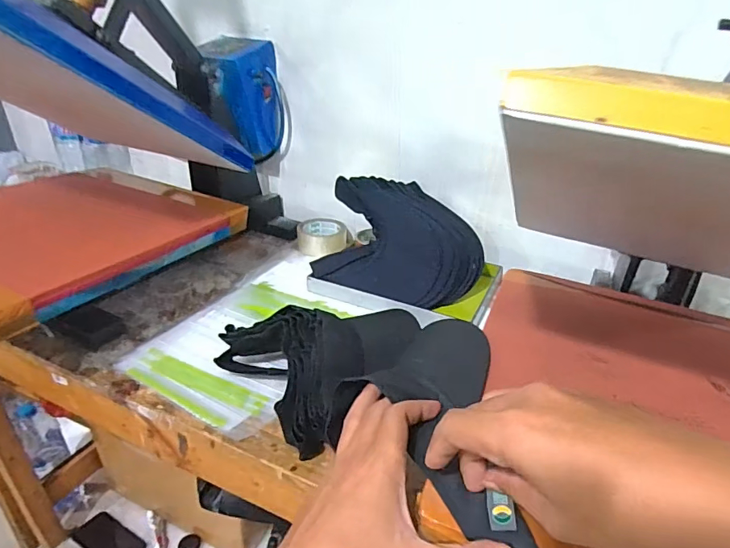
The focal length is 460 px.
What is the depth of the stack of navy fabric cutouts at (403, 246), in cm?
79.8
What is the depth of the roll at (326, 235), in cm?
95.1
